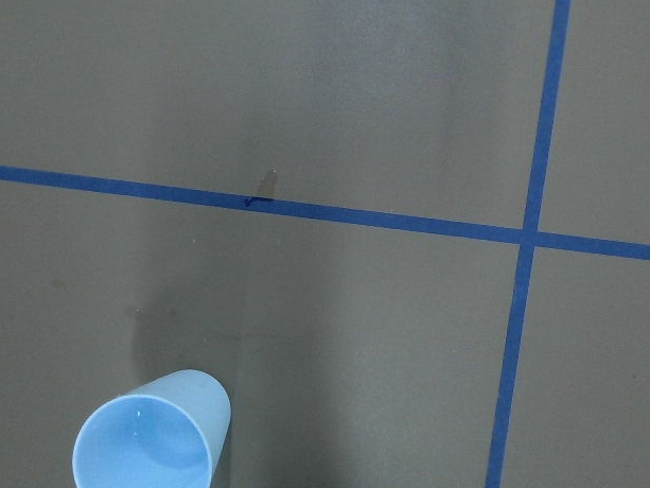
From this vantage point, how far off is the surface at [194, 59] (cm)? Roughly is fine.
The range from the camera to the surface at [194, 59] is 33 centimetres.
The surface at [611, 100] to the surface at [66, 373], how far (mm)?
The actual distance between the surface at [611, 100] and the surface at [66, 373] is close to 414 millimetres.
